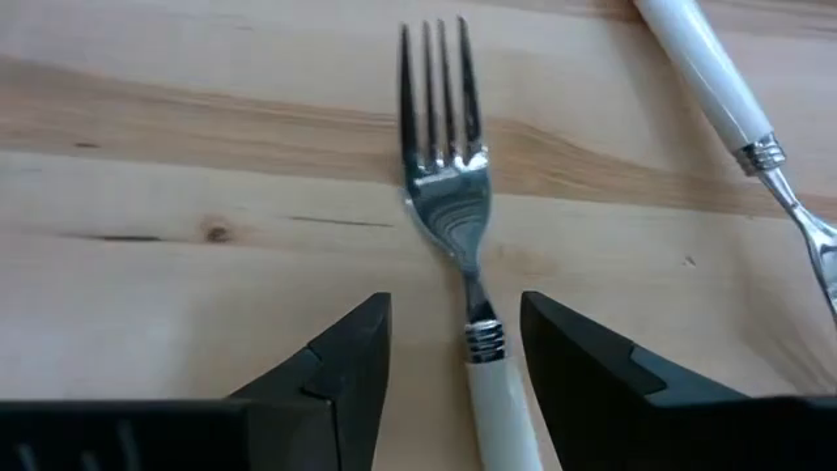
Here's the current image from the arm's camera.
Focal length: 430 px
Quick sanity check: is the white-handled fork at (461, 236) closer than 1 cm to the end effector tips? Nope.
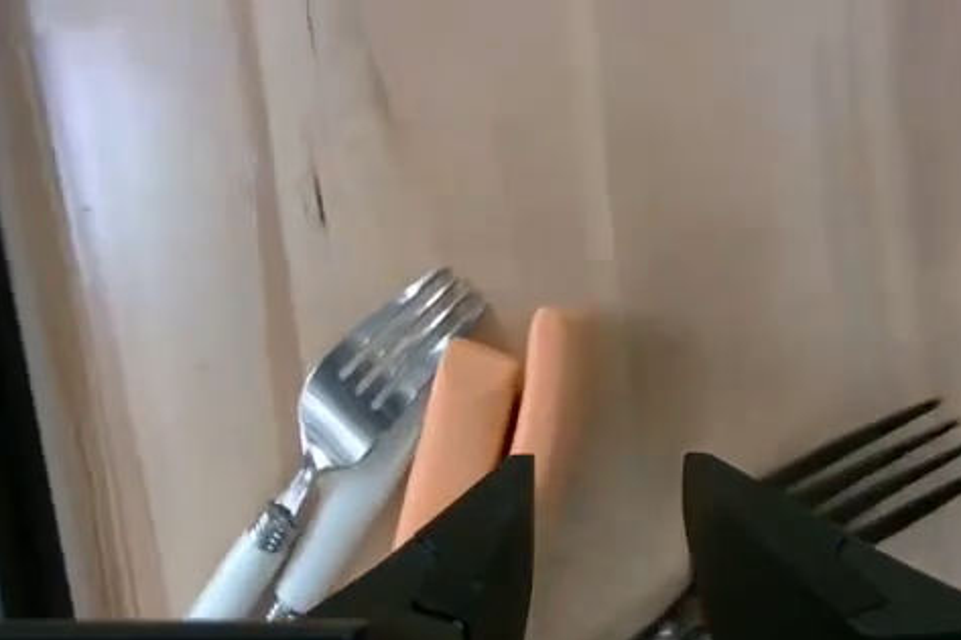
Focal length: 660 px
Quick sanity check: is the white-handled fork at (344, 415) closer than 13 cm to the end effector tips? Yep.
